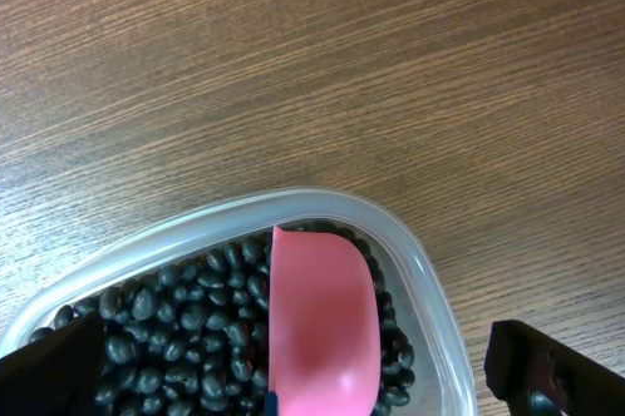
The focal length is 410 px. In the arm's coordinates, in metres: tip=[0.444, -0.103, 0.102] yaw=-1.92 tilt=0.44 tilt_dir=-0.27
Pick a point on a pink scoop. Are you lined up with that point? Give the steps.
Pink scoop: pixel (324, 316)
Going straight down, the gripper lands at: (306, 298)
Offset right in the picture ≈ 0.006 m
Offset up in the picture ≈ -0.005 m
Picture right, in the arm's axes = (cos(yaw), sin(yaw)) = (cos(-1.92), sin(-1.92)) = (-0.342, -0.940)
Picture up, in the arm's axes = (-sin(yaw), cos(yaw)) = (0.940, -0.342)
Move = offset right × picture right + offset up × picture up = 0.006 × (-0.342, -0.940) + (-0.005) × (0.940, -0.342) = (-0.007, -0.004) m
New position = tip + move = (0.444, -0.103) + (-0.007, -0.004) = (0.437, -0.107) m
Length of the move = √((-0.007)² + (-0.004)²) = 0.008 m
Lined up (within 0.02 m)? 0.008 < 0.02, so yes
